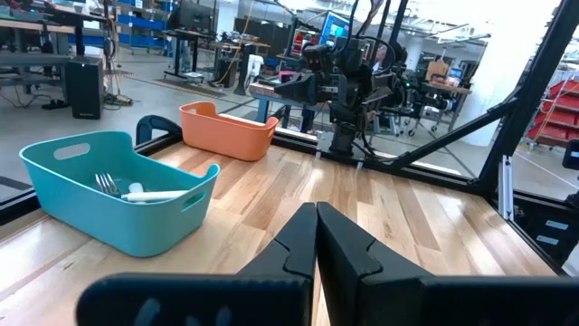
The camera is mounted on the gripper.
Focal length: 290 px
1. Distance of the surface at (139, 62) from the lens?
5.23 meters
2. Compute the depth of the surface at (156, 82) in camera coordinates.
5.10 meters
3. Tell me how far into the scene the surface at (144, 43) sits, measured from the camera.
5.05 meters
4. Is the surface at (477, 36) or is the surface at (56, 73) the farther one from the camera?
the surface at (477, 36)
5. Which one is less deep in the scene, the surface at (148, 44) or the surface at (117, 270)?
the surface at (117, 270)
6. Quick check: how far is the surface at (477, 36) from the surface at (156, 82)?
5.11 meters
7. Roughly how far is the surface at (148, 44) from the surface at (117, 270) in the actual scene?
5.77 meters
